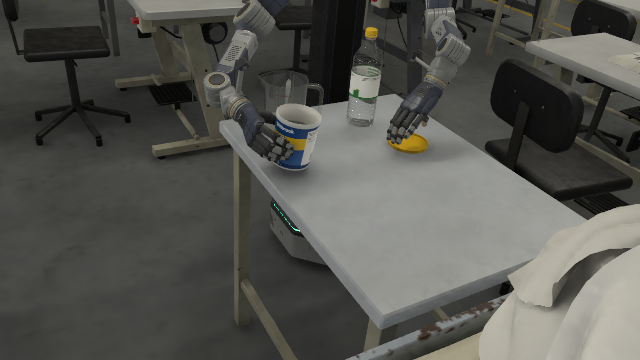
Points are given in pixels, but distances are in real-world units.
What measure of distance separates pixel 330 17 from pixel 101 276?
4.140 ft

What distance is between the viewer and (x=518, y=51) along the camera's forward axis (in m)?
4.797

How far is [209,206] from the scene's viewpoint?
2448 millimetres

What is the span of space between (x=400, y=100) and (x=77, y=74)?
2680mm

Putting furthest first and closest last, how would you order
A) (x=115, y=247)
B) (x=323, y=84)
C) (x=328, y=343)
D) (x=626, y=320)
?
(x=115, y=247) > (x=323, y=84) > (x=328, y=343) > (x=626, y=320)

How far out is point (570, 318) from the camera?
0.674 m

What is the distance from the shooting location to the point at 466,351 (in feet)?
2.925

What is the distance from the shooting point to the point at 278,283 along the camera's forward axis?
206.1 centimetres

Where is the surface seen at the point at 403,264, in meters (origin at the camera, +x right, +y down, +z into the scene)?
(0.160, 0.162, 1.040)

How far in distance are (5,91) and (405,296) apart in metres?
3.191

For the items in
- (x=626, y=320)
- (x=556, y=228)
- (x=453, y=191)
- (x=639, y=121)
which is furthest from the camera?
(x=639, y=121)

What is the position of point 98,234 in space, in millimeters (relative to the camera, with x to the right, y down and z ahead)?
(-907, 223, 2221)

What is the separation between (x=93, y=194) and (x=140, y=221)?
31.5cm

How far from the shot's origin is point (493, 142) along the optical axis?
2.101 metres

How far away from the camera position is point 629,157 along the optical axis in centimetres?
320.0

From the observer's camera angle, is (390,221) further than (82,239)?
No

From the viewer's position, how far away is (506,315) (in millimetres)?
854

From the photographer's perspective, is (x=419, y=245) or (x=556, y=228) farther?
(x=556, y=228)

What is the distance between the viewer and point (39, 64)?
145.05 inches

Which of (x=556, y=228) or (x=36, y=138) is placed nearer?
(x=556, y=228)

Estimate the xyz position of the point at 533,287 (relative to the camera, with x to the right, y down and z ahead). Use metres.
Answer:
(0.322, 0.162, 0.818)

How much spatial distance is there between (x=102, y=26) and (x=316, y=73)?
9.230 feet

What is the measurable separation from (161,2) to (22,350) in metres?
1.549
